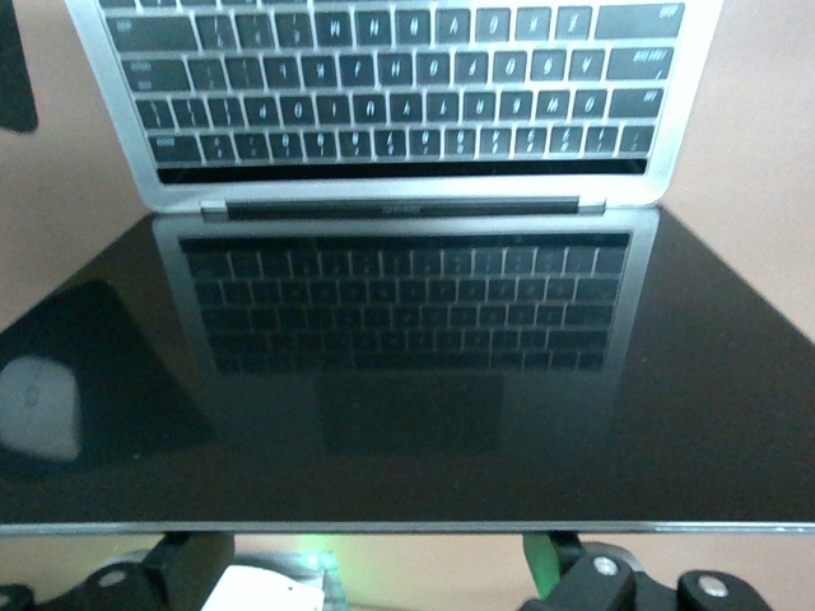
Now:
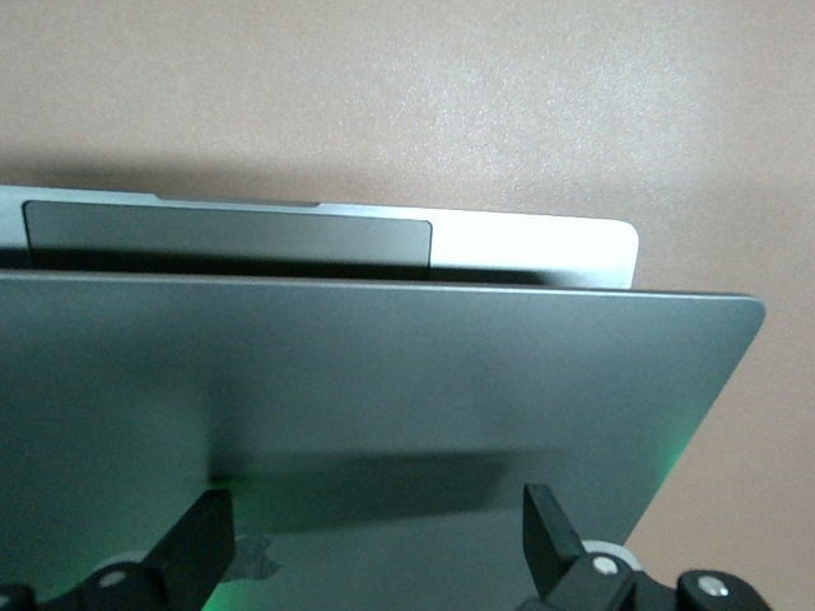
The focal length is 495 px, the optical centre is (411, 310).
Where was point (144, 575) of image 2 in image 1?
on the gripper
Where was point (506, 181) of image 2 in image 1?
out of view
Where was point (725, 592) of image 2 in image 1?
on the gripper
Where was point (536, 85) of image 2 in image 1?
out of view
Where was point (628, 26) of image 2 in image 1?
out of view
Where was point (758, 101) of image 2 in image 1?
out of view
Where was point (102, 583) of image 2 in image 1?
on the gripper
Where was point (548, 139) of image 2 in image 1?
out of view
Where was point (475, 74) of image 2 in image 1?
out of view
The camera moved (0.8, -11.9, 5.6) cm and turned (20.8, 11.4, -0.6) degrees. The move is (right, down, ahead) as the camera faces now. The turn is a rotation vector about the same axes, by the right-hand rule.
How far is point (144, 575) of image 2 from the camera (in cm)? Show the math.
Match in image 1: it moves with the camera, so can't triangulate
Depth by eye ~ 10.5 cm
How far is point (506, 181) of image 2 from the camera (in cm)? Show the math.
Match in image 1: out of view, so can't triangulate
Depth by eye ~ 18.8 cm
